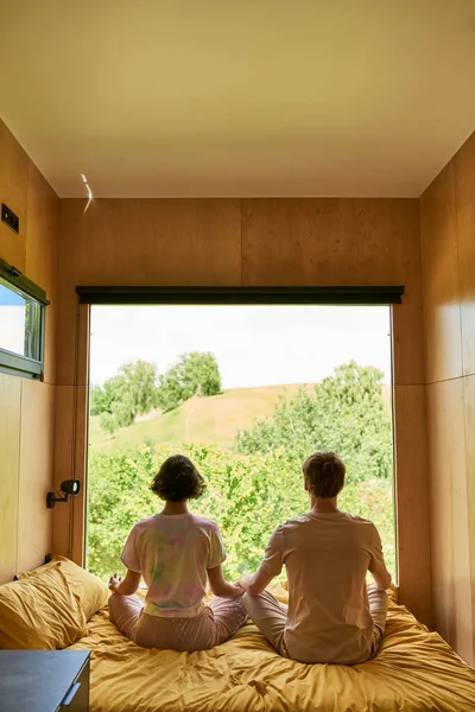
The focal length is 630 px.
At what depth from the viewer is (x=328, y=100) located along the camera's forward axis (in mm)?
2668

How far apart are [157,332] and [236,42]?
73.1 inches

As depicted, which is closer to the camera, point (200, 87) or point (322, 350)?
point (200, 87)

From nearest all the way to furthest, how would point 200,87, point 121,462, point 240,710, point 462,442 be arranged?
point 240,710
point 200,87
point 462,442
point 121,462

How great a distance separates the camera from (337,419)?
12.2 feet

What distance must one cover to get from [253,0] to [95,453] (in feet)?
8.34

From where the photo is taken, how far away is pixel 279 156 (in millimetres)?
3201

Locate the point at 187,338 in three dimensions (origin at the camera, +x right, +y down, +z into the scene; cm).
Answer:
(-30, -10, 377)

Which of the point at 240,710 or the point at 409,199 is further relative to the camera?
the point at 409,199

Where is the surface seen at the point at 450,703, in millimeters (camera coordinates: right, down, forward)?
(720, 1174, 2141)

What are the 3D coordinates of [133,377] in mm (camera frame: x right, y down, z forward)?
(-615, 130, 3750)

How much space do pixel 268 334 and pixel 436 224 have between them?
1119 mm

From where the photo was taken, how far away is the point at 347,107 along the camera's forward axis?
107 inches

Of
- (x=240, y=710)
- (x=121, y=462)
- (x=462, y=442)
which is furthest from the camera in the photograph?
(x=121, y=462)

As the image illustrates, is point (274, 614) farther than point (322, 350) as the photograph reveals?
No

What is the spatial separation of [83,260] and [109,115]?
1.14m

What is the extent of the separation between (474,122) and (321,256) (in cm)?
115

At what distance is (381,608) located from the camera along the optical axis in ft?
9.12

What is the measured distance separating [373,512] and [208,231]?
74.7 inches

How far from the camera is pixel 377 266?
3.75 m

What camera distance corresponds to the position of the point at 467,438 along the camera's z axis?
9.82 ft

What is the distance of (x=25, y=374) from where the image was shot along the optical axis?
312 centimetres

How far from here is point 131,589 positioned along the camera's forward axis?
277 cm
